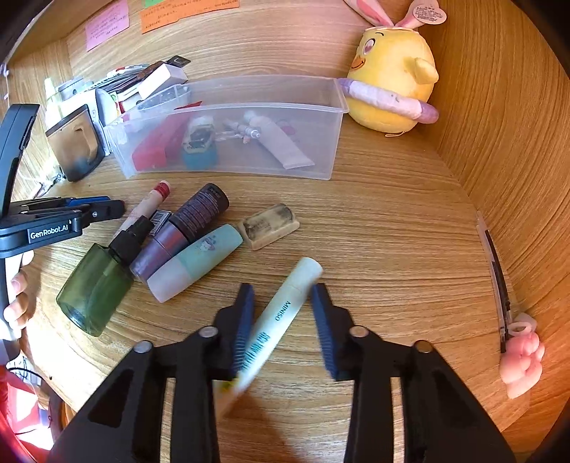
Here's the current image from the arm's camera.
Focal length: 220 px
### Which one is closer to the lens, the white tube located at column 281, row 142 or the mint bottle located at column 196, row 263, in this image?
The mint bottle

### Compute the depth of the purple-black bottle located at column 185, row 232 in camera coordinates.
Roughly 14 cm

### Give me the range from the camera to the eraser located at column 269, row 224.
Roughly 15 cm

